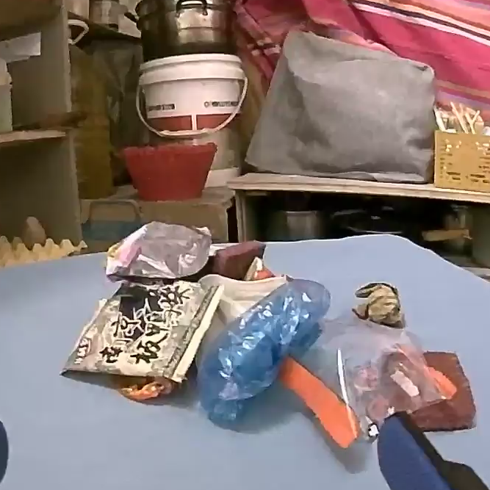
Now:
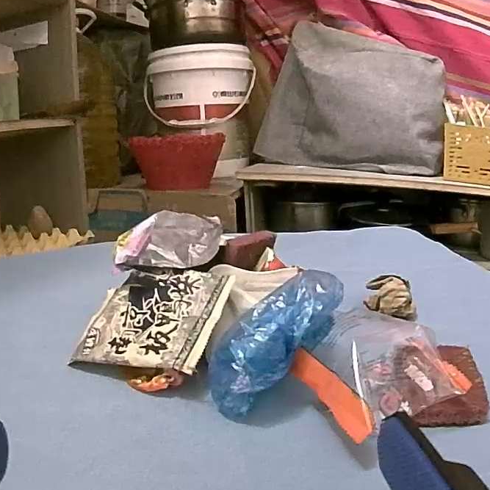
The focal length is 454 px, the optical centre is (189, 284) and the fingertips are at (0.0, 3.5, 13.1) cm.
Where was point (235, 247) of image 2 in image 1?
[224, 257]
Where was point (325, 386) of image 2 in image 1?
[312, 392]
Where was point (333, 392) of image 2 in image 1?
[319, 399]
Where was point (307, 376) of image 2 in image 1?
[294, 383]
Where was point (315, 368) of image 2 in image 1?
[302, 375]
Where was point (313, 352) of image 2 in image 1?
[300, 360]
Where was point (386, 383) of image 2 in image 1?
[373, 389]
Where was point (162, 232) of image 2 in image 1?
[153, 243]
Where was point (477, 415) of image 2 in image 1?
[464, 419]
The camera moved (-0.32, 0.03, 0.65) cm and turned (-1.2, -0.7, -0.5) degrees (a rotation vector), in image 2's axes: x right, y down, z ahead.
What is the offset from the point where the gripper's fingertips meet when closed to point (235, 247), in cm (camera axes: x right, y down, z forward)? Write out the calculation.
Same point in image 1: (224, 257)
Lens distortion: small
Corrected for the turn = (224, 257) rotated by (1.2, 0.7, 0.5) degrees = (230, 248)
Disparity in x = 230 − 235 = -5 px, too small to triangulate
Depth ≈ 38.5 cm
Right of the camera = (x − centre x) × depth ÷ focal length = (235 − 189) × 38.5 ÷ 454 = 3.9 cm
Down from the camera = (y − centre y) × depth ÷ focal length = (247 − 284) × 38.5 ÷ 454 = -3.1 cm
From the fingertips = (right, down, depth) − fingertips = (3.9, -3.1, 38.5) − (0.0, 3.5, 13.1) = (3.9, -6.6, 25.4) cm
Between the fingers? no
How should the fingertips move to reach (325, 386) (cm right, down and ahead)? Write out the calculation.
Same point in image 1: (312, 392)
Lens distortion: small
Corrected for the turn = (312, 392) rotated by (1.2, 0.7, 0.5) degrees = (316, 383)
Disparity in x = 316 − 325 = -9 px, too small to triangulate
Depth ≈ 25.4 cm
Right of the camera ≈ 8.0 cm
Down from the camera ≈ 6.0 cm
From the fingertips = (right, down, depth) − fingertips = (8.0, 6.0, 25.4) − (0.0, 3.5, 13.1) = (8.0, 2.5, 12.3) cm
Between the fingers? no
